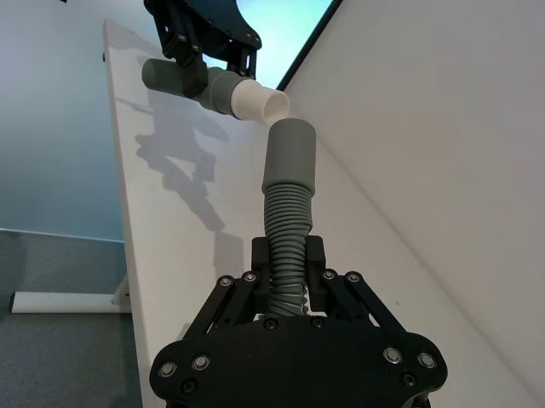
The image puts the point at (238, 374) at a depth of 10.4 cm.
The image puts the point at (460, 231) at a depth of 62.1 cm.
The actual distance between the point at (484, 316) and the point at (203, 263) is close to 48.9 cm.
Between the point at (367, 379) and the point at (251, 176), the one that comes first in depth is the point at (367, 379).
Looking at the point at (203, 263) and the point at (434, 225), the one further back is the point at (434, 225).
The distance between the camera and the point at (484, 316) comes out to 54.8 cm.
